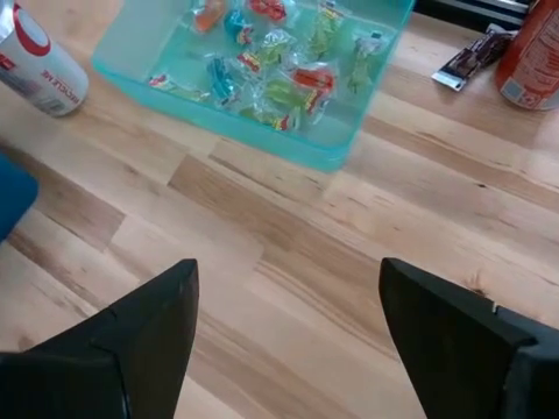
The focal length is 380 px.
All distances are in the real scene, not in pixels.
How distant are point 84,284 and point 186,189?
134mm

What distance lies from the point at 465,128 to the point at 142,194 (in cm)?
30.8

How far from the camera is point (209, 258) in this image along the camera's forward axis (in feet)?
1.12

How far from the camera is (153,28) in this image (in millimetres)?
397

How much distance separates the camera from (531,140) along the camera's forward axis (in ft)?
1.10

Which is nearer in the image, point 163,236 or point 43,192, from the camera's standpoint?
point 163,236

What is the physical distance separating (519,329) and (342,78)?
0.34 m

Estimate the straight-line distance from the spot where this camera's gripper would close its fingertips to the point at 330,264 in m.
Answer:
0.22

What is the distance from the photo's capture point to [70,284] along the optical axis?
1.153ft

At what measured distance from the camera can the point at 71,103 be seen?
0.39 m

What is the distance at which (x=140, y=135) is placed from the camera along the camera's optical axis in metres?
0.39

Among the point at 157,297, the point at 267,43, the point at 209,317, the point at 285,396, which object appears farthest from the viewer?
the point at 267,43

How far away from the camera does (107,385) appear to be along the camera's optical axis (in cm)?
5.4

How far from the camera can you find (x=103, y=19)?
0.44m

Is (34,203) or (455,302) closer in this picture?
(455,302)

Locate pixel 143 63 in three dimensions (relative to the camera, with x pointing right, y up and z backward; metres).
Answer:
(-0.147, 0.158, -0.400)

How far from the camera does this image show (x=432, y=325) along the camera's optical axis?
8.1cm

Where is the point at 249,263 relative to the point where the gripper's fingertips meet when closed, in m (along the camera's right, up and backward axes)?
(-0.031, -0.029, -0.226)

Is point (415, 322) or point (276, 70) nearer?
point (415, 322)

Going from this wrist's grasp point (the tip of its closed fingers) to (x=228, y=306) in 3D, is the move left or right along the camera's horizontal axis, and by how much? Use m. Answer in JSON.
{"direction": "left", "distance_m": 0.049}

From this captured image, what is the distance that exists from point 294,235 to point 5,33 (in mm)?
302

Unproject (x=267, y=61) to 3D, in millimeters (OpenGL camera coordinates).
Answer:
(-13, 148, -376)

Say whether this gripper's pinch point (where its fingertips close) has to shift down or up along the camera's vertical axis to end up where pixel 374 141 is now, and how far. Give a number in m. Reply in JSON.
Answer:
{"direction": "up", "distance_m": 0.082}

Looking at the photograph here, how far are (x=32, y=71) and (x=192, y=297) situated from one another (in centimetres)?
35.6

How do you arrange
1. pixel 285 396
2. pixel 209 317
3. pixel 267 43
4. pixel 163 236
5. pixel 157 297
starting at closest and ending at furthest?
pixel 157 297 → pixel 285 396 → pixel 209 317 → pixel 163 236 → pixel 267 43

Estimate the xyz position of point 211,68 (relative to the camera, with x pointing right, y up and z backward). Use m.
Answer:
(-0.072, 0.148, -0.392)
